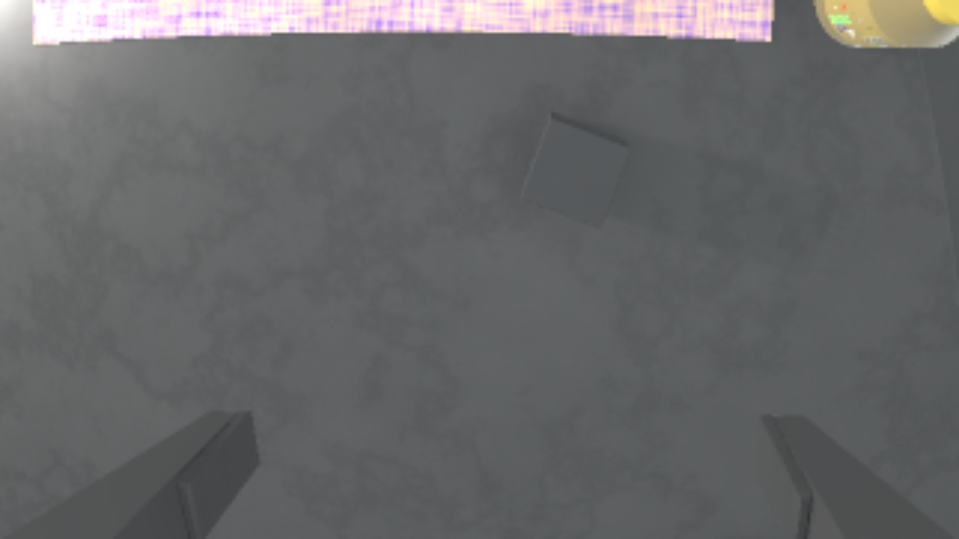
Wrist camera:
Relative to the end effector, pixel (302, 293) falls on the left.
Along where the gripper points, the separation between its tips and pixel (302, 293) is 0.313 m.
